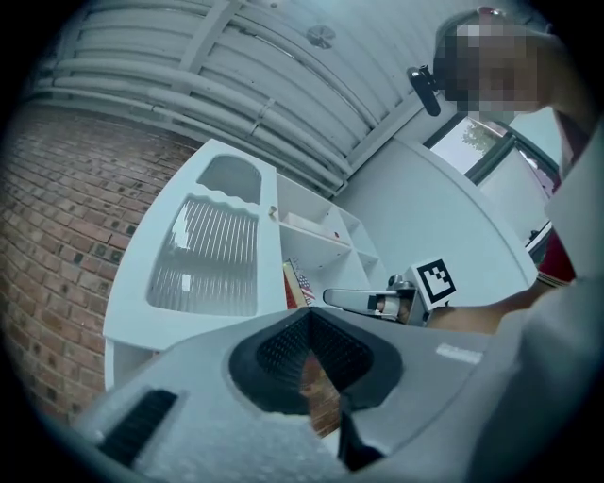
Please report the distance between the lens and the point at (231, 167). 41.4 centimeters.
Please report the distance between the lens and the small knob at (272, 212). 39.0 centimeters.
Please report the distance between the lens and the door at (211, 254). 24.1 centimeters.
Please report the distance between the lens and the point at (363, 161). 143.0 centimeters.
